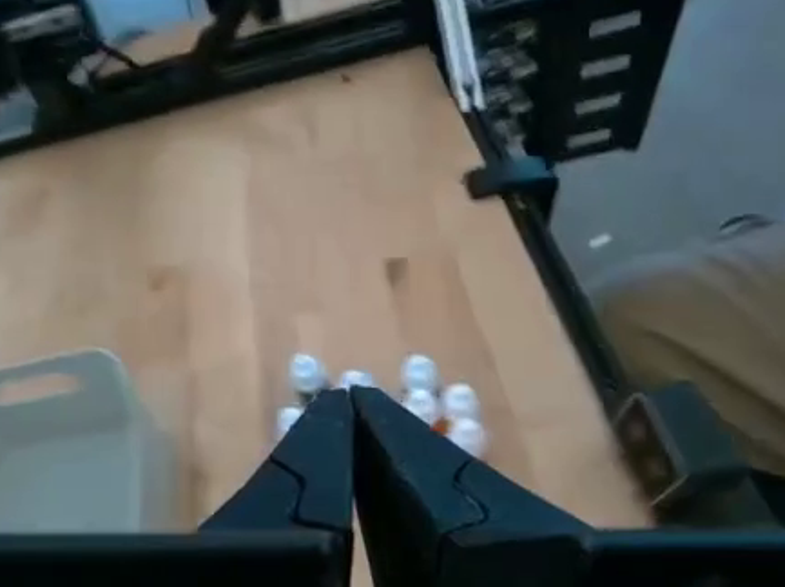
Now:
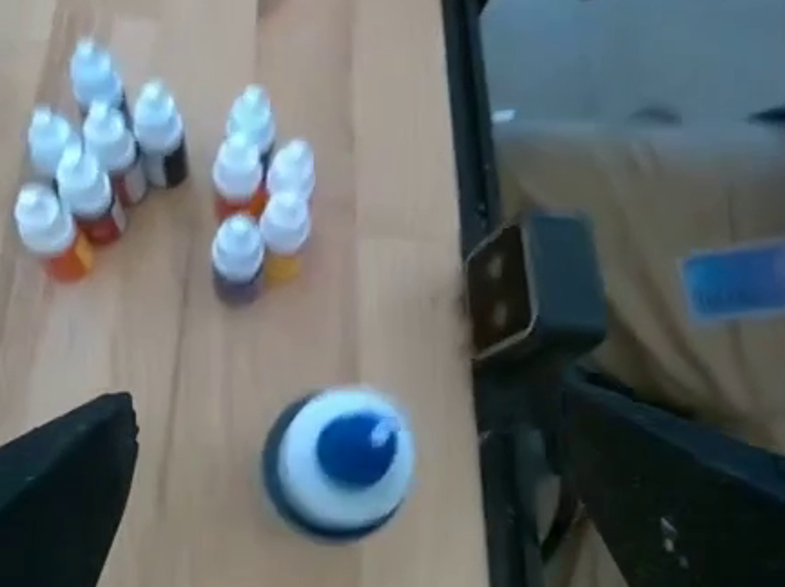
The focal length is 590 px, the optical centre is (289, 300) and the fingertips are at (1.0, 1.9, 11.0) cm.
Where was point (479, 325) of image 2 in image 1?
[642, 476]
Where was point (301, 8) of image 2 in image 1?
[418, 269]
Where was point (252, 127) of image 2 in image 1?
[424, 382]
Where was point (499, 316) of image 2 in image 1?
[654, 470]
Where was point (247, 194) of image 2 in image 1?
[432, 424]
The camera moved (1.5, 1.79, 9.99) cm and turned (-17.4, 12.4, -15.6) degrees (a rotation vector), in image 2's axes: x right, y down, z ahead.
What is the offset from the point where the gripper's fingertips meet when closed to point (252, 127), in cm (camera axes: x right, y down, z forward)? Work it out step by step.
In image 1: (424, 382)
Lens distortion: small
Corrected for the turn = (424, 382) rotated by (17.4, -12.4, 15.6) degrees = (292, 219)
Parallax in y = 219 - 127 = 92 px
Pixels from centre = 219 - 300 = -81 px
Depth = (focal length * move down - pixels from centre * move ahead) / parallax = (590 * 1.79 - (-81) * 9.99) / 92 = (1056.1 - (-809.19)) / 92 = 1865.29 / 92 = 20.3 cm
Right of the camera = (x - centre x) * depth / focal length = (252 - 289) * 20.3 / 590 = -1.3 cm
Down from the camera = (y - centre y) * depth / focal length = (127 - 300) * 20.3 / 590 = -6.0 cm
From the fingertips = (right, down, depth) - fingertips = (-1.3, -6.0, 20.3) - (1.0, 1.9, 11.0) = (-2.3, -7.9, 9.3) cm
Between the fingers? no
